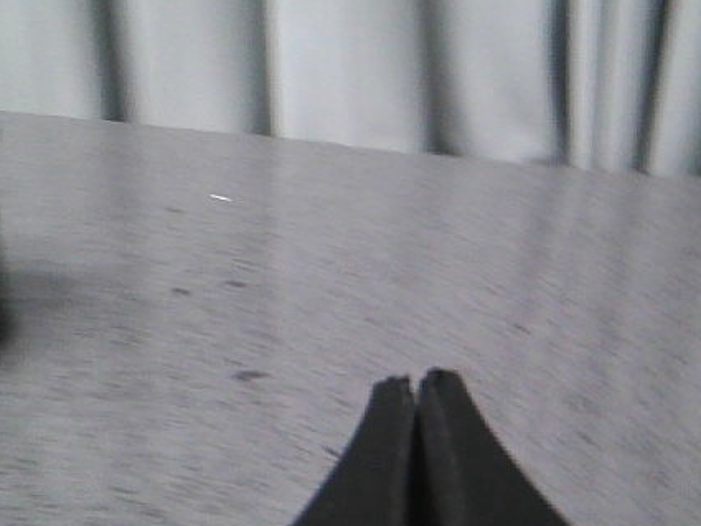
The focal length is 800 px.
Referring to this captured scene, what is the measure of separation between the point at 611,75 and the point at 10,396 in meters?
0.456

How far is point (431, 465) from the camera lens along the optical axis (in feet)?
0.290

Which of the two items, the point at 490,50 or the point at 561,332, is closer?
the point at 561,332

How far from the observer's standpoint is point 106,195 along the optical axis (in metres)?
0.547

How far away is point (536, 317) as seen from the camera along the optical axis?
15.72 inches

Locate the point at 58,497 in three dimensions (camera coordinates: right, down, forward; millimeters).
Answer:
(-98, 79, 291)

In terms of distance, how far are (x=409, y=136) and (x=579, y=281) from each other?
0.824 ft

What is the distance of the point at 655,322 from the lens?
39.4cm

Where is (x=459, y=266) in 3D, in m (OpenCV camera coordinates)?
(0.062, 0.002, 0.454)

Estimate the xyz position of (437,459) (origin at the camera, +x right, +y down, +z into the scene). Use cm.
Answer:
(1.0, 2.1, 8.8)

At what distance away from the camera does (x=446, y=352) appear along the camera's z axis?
37.0 centimetres

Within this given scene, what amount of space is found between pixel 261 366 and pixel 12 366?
106mm

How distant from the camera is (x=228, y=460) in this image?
0.302 m

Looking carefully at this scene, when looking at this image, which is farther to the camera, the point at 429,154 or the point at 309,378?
the point at 429,154

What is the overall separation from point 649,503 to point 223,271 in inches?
10.04

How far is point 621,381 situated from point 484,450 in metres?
0.278

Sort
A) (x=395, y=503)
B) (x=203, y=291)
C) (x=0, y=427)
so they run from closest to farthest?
(x=395, y=503)
(x=0, y=427)
(x=203, y=291)

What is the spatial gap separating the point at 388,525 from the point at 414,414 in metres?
0.023

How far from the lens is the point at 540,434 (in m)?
0.314

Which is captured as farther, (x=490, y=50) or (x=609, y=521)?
(x=490, y=50)

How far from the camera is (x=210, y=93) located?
68.1cm

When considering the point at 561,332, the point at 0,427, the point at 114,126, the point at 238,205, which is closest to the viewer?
the point at 0,427

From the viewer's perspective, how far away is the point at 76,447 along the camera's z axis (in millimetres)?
314
